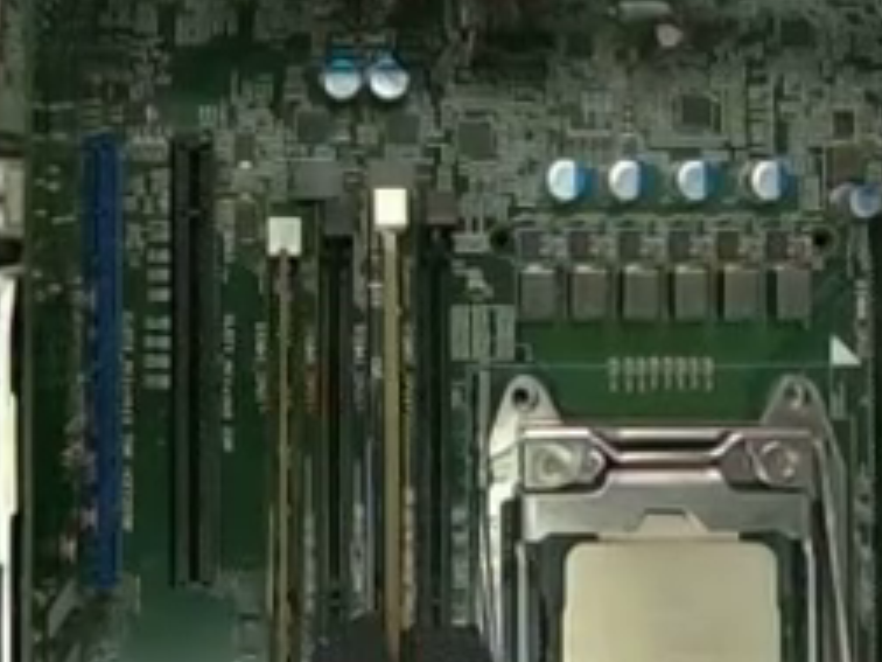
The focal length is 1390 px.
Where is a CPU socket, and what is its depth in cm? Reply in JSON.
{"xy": [659, 628], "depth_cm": 27.6}
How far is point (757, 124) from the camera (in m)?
0.29
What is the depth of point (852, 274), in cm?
28.6
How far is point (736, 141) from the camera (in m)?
0.29
